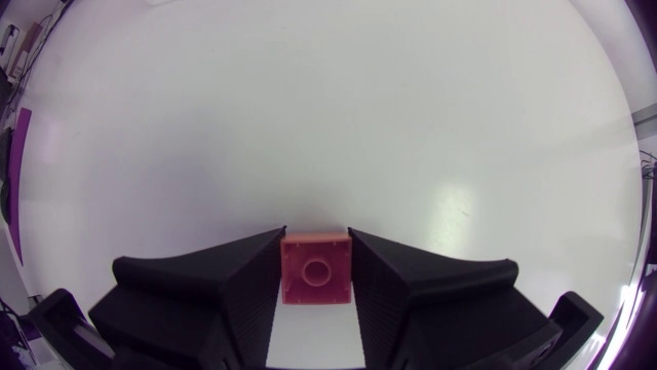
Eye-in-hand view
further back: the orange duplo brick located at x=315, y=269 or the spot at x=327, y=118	The spot at x=327, y=118.
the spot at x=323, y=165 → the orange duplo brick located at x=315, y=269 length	2 inches.
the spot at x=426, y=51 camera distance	5 inches.
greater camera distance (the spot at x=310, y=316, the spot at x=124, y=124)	The spot at x=124, y=124.
